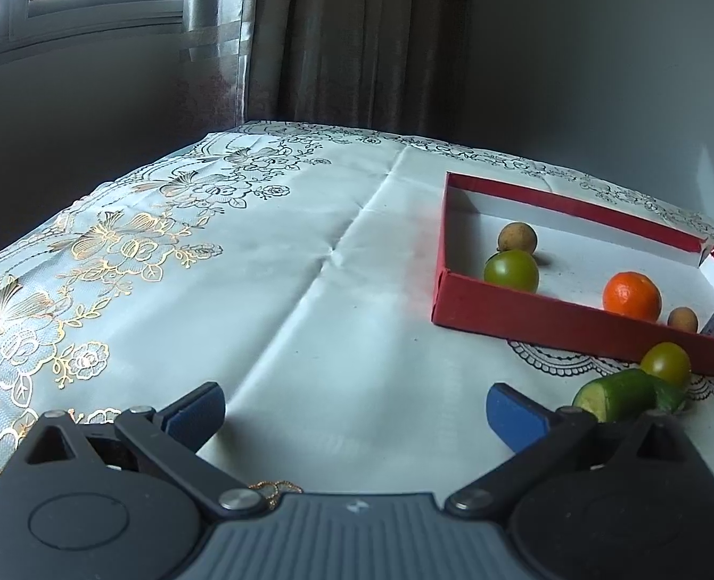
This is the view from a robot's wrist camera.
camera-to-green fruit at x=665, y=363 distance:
16.3 cm.
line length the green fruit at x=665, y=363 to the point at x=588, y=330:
5.0 cm.
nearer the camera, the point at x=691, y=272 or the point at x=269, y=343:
The point at x=269, y=343.
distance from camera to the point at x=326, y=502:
6.1 cm.
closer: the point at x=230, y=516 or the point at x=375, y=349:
The point at x=230, y=516.
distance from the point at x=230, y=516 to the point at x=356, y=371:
12.9 cm.
